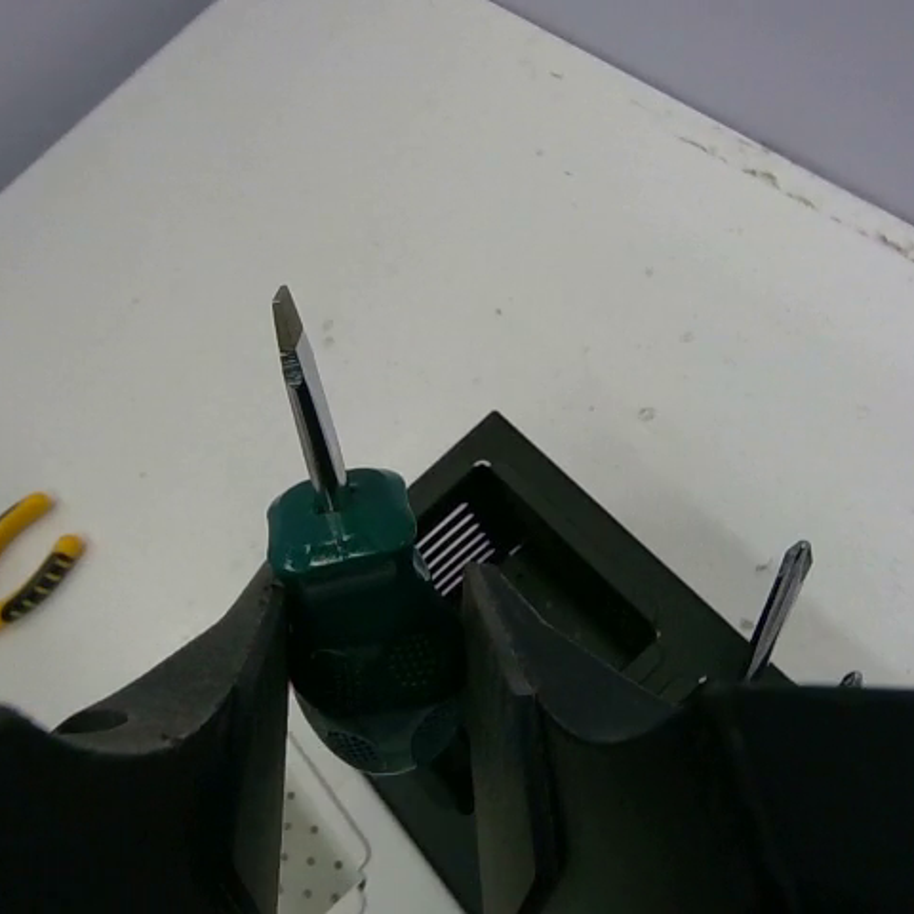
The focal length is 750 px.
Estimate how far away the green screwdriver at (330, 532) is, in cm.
12.6
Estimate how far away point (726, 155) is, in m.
0.41
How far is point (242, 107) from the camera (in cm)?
51.9
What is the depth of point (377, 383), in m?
0.41
